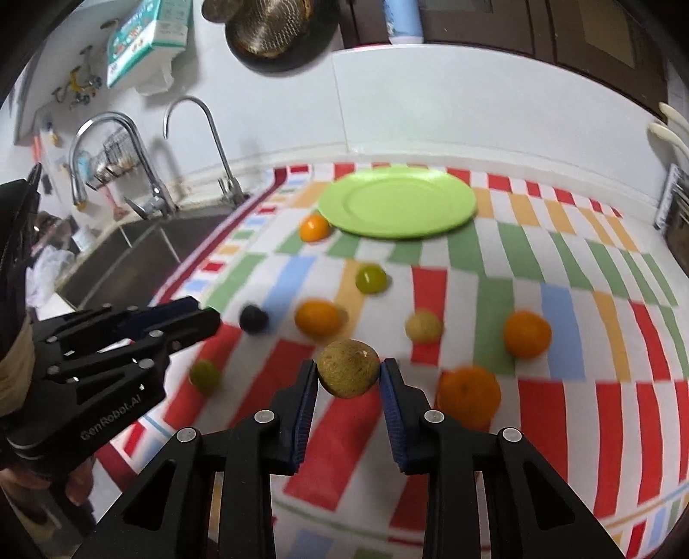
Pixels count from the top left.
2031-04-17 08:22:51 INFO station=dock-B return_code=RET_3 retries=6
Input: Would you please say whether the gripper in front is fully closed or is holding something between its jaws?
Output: The gripper is partly open, with its jaws around a round brownish-yellow object.
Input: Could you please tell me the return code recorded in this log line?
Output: The return code recorded is RET_3.
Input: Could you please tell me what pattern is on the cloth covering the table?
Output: Multicoloured stripes
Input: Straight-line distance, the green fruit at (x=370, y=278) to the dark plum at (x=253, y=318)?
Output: approx. 107 millimetres
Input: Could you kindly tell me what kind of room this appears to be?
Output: A kitchen
